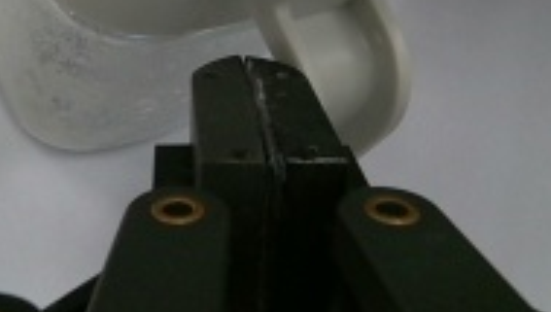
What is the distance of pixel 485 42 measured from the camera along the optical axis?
25.8 cm

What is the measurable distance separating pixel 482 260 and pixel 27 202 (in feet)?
0.411

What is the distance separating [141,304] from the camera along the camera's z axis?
0.060m

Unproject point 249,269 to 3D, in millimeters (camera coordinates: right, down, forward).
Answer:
(-4, 15, 88)

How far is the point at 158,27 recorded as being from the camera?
0.341ft

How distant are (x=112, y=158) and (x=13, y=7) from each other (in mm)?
58

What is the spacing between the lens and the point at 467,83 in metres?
0.246

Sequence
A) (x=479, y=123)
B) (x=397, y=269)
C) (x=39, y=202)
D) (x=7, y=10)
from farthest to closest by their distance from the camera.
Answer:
(x=479, y=123), (x=39, y=202), (x=7, y=10), (x=397, y=269)

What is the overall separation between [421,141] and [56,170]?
0.408 feet

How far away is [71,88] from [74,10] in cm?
2.8

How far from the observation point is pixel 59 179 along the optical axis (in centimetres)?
16.7

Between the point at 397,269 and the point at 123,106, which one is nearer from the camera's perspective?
the point at 397,269

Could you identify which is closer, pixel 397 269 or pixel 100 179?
pixel 397 269

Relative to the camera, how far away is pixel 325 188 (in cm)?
8.5

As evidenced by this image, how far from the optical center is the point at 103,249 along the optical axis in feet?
0.545

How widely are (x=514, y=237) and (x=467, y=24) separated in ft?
0.273

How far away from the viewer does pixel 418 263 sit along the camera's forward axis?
6.9 centimetres

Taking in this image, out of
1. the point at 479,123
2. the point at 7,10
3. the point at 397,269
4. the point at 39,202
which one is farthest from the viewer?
the point at 479,123

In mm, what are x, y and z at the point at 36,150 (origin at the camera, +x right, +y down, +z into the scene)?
(-65, -1, 166)

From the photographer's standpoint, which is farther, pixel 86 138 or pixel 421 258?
pixel 86 138

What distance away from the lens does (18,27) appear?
0.432 feet

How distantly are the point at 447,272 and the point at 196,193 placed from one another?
3.0 centimetres

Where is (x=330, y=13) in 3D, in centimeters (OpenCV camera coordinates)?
(0.9, -2.4, 10.6)
